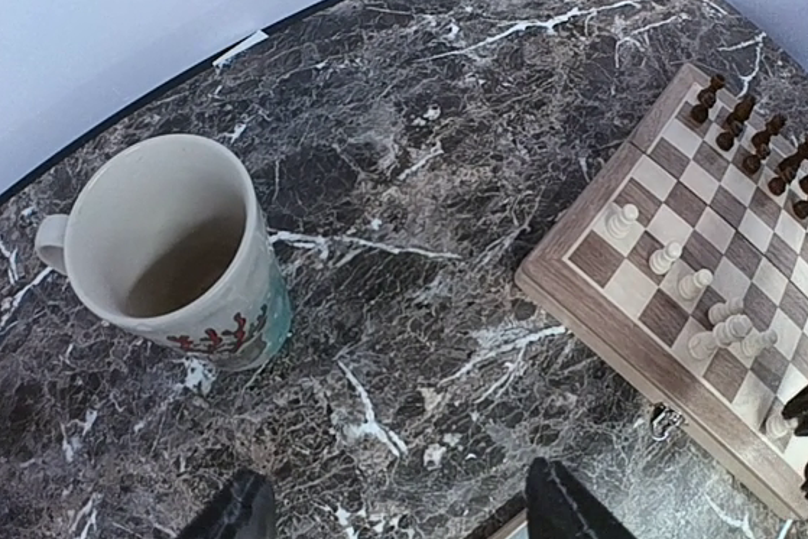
The forward offset of the checkered board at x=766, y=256 from the gripper's fingertips along the approach axis is 8.2 in.
With respect to the gripper tips, the lateral displacement of the white mug is 5.3 in to the left.
The lateral move that lines the hand up with the checkered board is 11.2 in to the right.
Measured along the approach axis, the fingertips are short of the white mug by 6.9 in.
